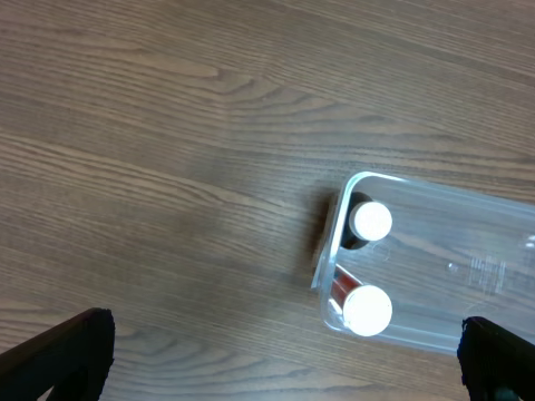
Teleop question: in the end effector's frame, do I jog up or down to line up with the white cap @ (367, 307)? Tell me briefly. It's down in the gripper's frame.
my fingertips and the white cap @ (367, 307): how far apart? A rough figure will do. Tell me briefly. That's about 7 inches.
